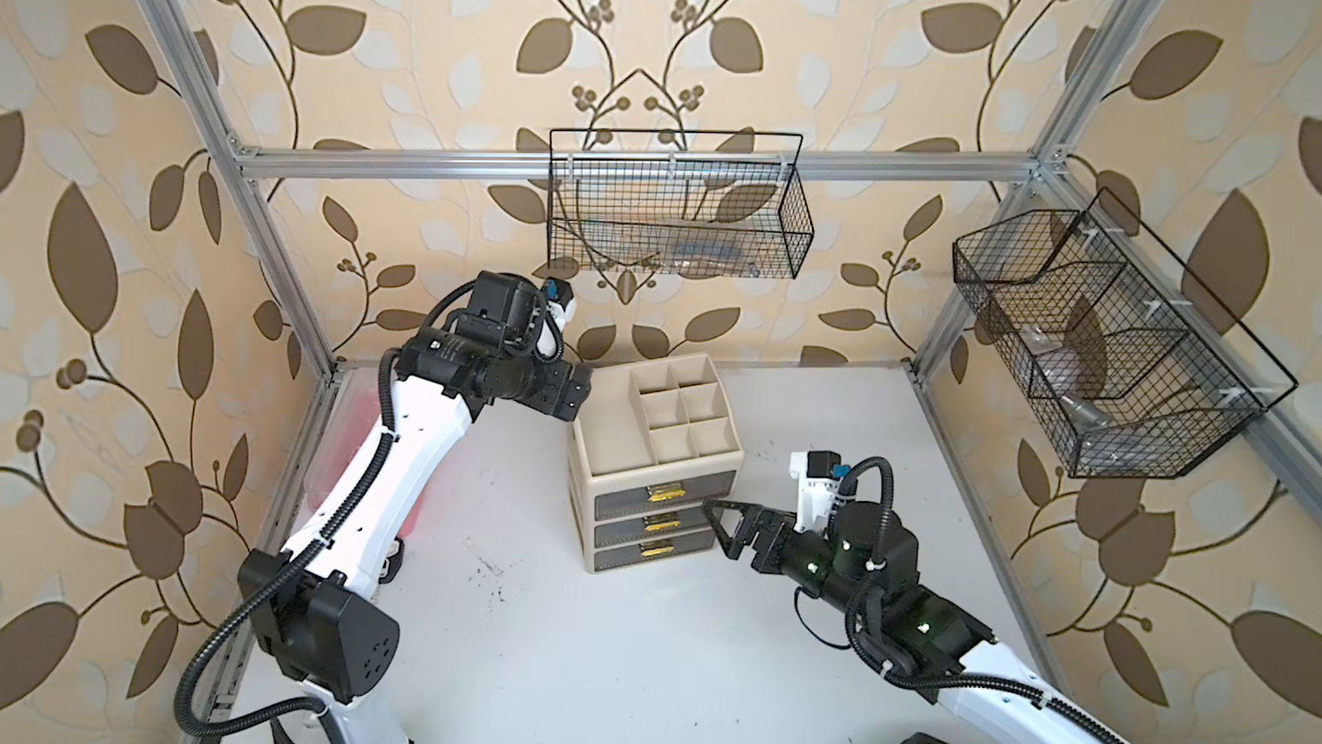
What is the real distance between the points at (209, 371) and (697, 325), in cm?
82.4
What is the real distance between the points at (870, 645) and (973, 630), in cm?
8.6
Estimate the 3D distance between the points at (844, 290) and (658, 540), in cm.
59.9
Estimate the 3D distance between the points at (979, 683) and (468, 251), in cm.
92.3
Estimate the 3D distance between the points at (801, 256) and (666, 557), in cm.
47.1
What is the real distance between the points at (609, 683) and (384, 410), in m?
0.531
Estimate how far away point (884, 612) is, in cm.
58.1
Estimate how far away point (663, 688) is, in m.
0.848
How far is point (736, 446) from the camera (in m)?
0.793
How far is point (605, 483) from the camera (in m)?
0.775
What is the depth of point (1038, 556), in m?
0.965
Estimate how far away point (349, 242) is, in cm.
106.6
